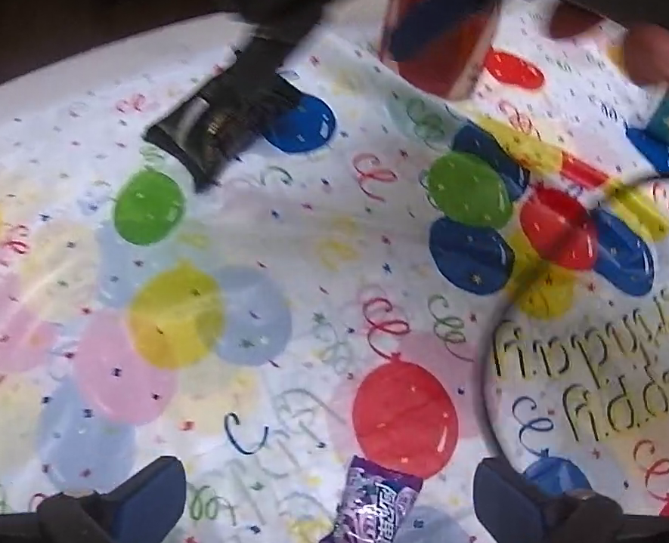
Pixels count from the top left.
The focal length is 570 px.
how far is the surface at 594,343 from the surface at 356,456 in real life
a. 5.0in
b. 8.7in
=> a
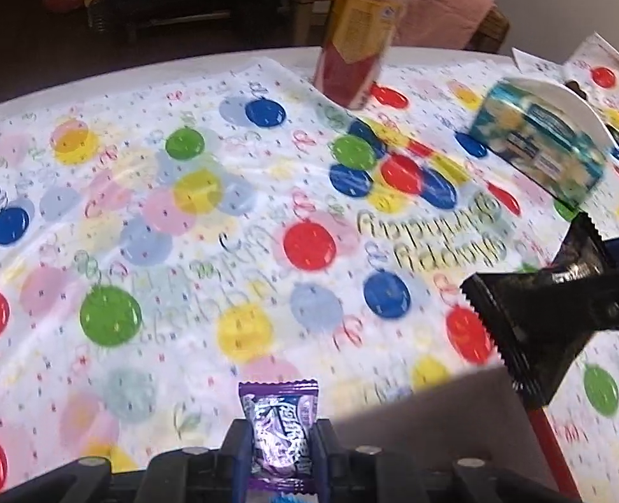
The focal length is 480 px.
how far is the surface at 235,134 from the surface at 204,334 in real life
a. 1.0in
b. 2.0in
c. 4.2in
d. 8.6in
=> d
